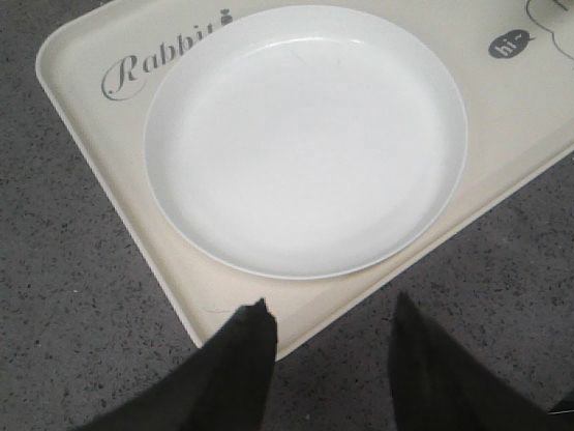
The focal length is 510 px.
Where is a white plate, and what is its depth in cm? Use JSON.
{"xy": [306, 130], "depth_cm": 31.3}
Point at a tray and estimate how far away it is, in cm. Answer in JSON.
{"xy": [539, 92], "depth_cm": 32.0}
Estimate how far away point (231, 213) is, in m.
0.290
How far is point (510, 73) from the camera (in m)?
0.327
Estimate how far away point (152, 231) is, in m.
0.288
